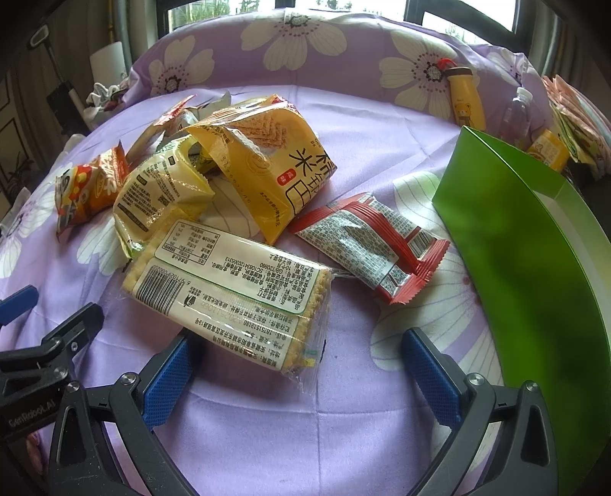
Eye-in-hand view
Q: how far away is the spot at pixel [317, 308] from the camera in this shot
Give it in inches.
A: 3.8 in.
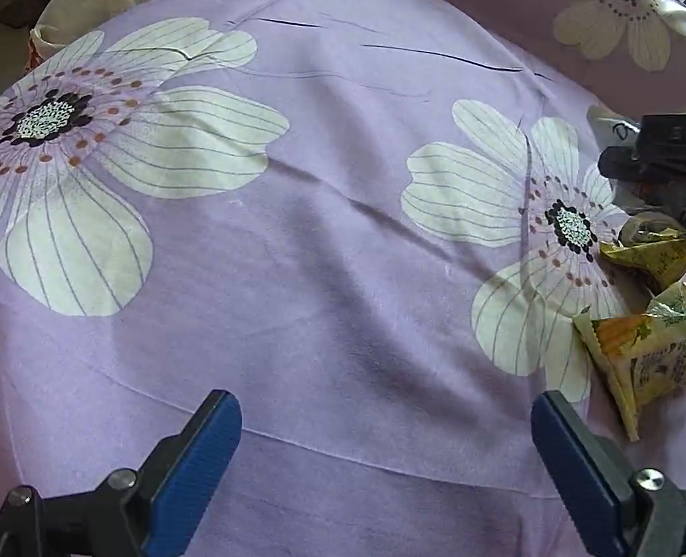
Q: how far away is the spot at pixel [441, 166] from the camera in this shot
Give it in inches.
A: 9.0 in.
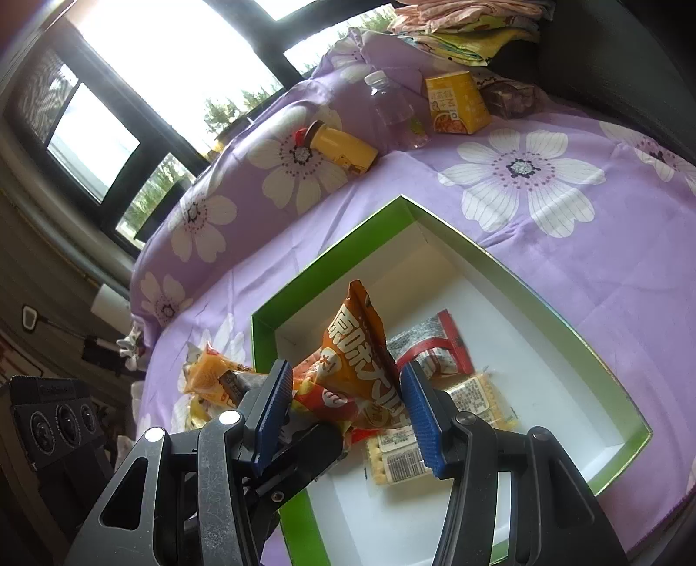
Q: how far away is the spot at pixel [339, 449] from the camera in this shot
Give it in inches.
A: 4.0 in.
